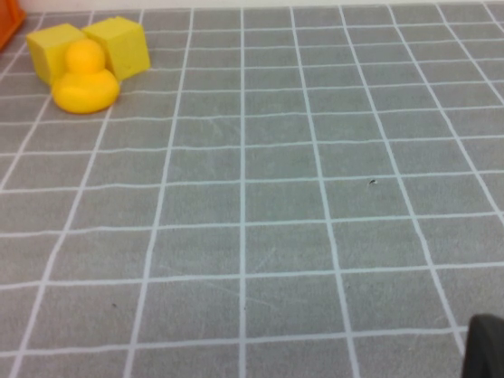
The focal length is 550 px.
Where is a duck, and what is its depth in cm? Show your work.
Location: (87, 89)
Edges: (66, 50), (95, 111)
Apparent size = sqrt((95 - 66)^2 + (111 - 50)^2) = 68 px
Physical size ≈ 4.8 cm
Depth = focal length * physical size / apparent size = 550 * 4.8 / 68 = 38.8 cm
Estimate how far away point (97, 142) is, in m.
0.383
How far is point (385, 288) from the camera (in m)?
0.286
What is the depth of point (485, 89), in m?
0.449
